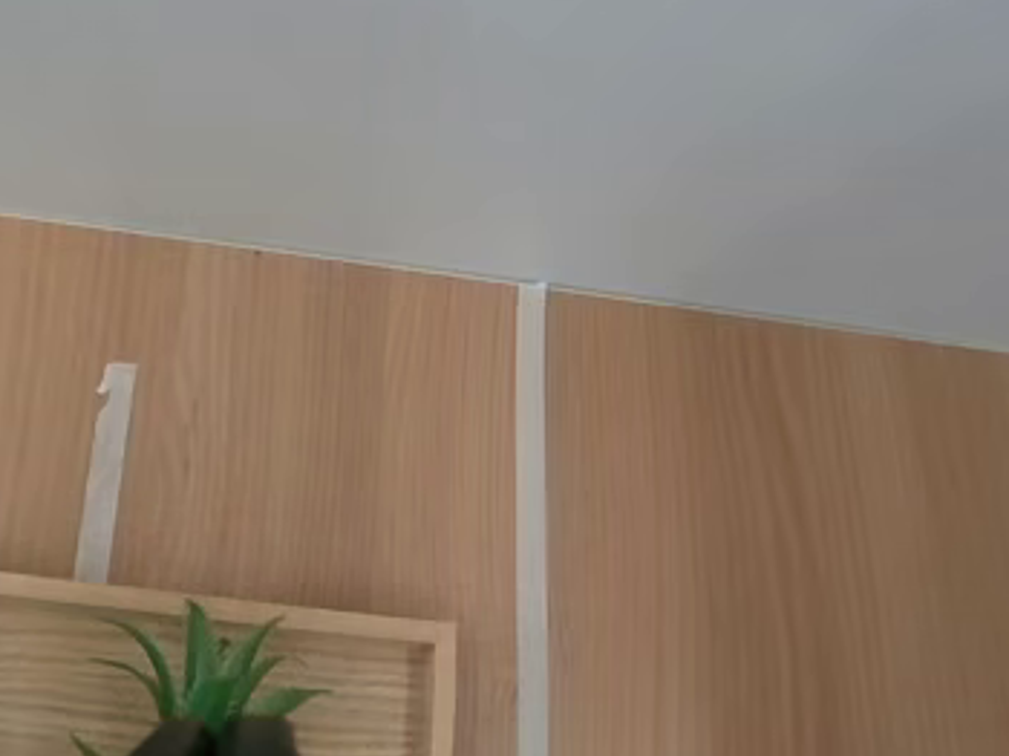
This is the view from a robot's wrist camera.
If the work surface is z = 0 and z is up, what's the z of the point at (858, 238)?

2.7 inches

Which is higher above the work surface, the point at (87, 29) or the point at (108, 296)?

The point at (87, 29)

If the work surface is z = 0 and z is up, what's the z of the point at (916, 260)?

2.3 inches

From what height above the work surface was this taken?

15.9 inches

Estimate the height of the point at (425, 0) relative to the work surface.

6.0 inches

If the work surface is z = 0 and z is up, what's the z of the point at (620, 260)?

1.1 inches

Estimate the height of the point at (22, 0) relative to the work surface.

4.9 inches

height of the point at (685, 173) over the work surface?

3.5 inches

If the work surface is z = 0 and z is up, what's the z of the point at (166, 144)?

2.4 inches

